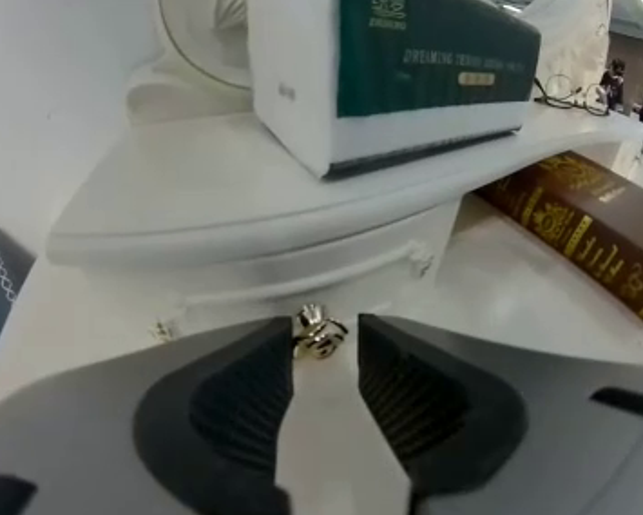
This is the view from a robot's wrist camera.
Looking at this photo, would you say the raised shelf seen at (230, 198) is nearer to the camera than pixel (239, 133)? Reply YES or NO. YES
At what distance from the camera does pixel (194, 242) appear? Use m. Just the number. 0.082
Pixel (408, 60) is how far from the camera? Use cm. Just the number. 7.9
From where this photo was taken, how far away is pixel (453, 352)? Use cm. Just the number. 7.1
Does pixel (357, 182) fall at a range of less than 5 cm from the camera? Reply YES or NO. NO
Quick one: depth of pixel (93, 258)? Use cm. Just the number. 7.8
